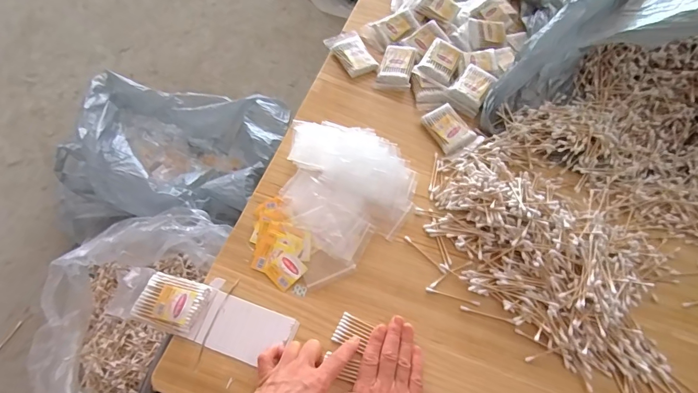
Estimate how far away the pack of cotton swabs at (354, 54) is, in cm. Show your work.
Opposite edges: (339, 33), (366, 73)
True size ≈ 8.1 cm
Size in the image = √((366 - 339)² + (73 - 33)²) = 48 px
Focal length ≈ 400 px
Distance = focal length · true size / size in the image = 400 · 8.1 / 48 = 67.5 cm
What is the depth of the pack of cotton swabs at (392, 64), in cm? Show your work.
Opposite edges: (399, 45), (391, 89)
True size ≈ 7.3 cm
Size in the image = √((399 - 391)² + (89 - 45)²) = 45 px
Distance = focal length · true size / size in the image = 400 · 7.3 / 45 = 64.9 cm
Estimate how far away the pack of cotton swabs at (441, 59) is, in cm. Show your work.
Opposite edges: (451, 43), (428, 78)
True size ≈ 6.8 cm
Size in the image = √((451 - 428)² + (78 - 43)²) = 42 px
Distance = focal length · true size / size in the image = 400 · 6.8 / 42 = 64.8 cm
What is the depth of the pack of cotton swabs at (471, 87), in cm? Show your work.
Opposite edges: (481, 68), (457, 110)
True size ≈ 7.7 cm
Size in the image = √((481 - 457)² + (110 - 68)²) = 48 px
Distance = focal length · true size / size in the image = 400 · 7.7 / 48 = 64.2 cm
